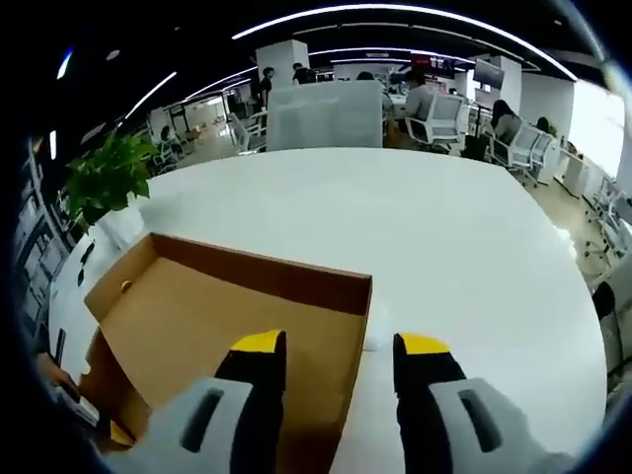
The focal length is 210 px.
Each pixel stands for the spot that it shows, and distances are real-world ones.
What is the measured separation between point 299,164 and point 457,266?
1.615 ft

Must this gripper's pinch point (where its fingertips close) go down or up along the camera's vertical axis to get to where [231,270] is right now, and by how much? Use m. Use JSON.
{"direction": "up", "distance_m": 0.028}

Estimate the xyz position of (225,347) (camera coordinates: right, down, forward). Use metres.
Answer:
(-0.086, 0.085, 0.136)

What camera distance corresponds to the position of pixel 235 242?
1.122 ft

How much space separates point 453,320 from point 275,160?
64.8cm

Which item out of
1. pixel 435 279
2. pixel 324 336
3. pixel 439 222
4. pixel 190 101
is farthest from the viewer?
pixel 190 101

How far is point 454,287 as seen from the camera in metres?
0.235

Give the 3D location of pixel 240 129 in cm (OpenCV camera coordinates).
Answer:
(-117.1, -142.9, 220.7)

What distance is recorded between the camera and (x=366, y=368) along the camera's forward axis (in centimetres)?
17.9

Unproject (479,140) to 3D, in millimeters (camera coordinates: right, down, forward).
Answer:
(2082, -1418, 2129)

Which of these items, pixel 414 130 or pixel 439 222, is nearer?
pixel 439 222

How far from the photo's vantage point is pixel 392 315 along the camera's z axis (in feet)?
0.725

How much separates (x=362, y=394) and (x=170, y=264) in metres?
0.277

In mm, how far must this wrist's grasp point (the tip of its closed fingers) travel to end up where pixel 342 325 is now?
30

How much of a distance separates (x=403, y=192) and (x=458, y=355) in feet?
1.094

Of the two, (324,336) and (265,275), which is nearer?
(324,336)

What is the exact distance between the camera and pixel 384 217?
35.4 centimetres

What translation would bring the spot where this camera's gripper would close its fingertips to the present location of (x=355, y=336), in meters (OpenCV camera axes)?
(0.007, 0.017, 0.019)

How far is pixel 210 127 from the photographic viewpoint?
4.091 m

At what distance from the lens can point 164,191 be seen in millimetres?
637

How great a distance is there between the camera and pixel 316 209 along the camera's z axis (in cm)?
38.8

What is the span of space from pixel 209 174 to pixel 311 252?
60.9 centimetres

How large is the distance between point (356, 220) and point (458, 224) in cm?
18.7

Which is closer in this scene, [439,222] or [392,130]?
[439,222]

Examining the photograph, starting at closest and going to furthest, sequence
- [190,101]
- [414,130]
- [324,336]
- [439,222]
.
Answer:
[324,336]
[439,222]
[414,130]
[190,101]

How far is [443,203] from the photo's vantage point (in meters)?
0.373

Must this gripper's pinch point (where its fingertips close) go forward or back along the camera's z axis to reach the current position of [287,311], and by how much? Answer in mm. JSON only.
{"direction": "forward", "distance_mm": 40}
